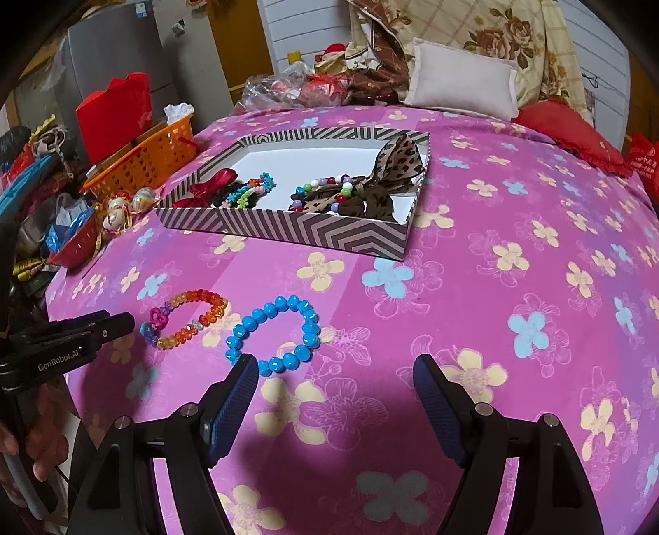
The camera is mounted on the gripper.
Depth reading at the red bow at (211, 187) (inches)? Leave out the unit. 12
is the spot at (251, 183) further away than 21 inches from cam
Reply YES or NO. NO
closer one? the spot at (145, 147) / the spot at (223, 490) spot at (223, 490)
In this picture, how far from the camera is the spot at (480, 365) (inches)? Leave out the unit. 5
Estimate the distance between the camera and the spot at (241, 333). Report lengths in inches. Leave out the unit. 7
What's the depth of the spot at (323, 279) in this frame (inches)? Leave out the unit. 8
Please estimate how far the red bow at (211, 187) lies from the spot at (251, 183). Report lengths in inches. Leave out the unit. 3
